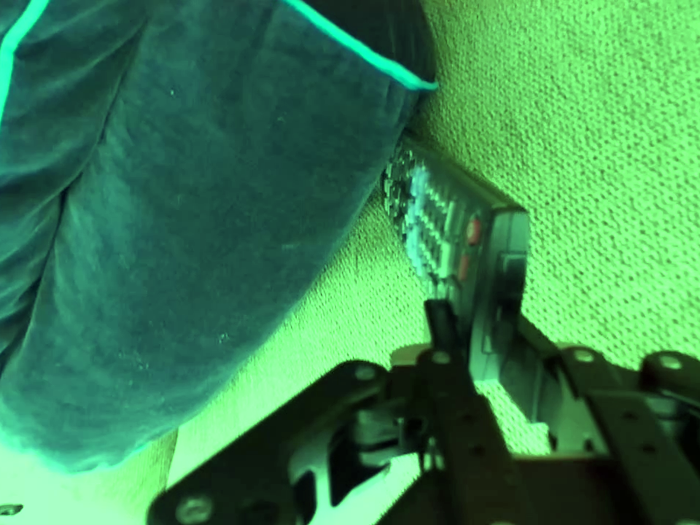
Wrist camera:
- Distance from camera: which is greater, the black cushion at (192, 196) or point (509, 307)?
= black cushion at (192, 196)
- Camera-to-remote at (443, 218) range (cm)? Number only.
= 17.1
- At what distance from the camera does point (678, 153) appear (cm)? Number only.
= 20.9
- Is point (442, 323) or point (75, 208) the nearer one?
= point (442, 323)
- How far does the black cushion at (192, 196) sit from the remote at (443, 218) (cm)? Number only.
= 13.3
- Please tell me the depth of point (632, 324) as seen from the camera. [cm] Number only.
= 20.6
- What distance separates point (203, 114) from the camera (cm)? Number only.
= 23.2
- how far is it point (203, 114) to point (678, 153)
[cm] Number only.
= 19.7
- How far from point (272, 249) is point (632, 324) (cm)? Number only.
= 16.9
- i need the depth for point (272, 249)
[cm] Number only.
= 27.4
